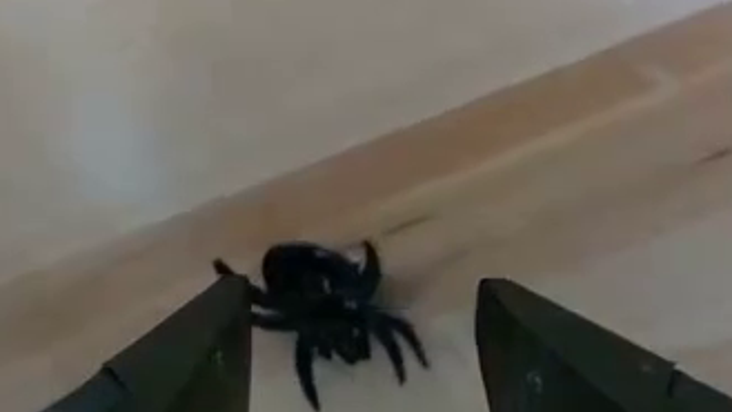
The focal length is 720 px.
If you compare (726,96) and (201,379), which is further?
(726,96)

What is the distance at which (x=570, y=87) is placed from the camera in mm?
98

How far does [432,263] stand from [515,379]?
0.023 metres

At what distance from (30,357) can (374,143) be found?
0.077 metres

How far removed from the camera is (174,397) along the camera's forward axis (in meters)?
0.066

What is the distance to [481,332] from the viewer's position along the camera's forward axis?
0.107 metres

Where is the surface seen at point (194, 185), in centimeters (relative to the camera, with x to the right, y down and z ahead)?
(-2.7, -0.3, 11.0)

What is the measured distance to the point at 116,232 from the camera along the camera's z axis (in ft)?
0.378

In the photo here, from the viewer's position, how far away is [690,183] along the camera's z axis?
0.330 ft

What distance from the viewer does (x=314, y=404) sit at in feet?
0.401

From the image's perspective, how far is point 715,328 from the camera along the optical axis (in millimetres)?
108

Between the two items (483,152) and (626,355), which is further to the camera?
(483,152)

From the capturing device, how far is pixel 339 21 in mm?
98

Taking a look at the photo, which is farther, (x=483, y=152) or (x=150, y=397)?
(x=483, y=152)

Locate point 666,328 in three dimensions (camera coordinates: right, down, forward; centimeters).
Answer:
(4.3, 1.8, 10.9)

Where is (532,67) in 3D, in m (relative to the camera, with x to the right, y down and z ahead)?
(0.022, -0.018, 0.097)

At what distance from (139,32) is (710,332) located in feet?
0.307

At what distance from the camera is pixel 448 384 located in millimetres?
118

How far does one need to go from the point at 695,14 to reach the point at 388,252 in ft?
0.170

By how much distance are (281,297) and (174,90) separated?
3.6 cm
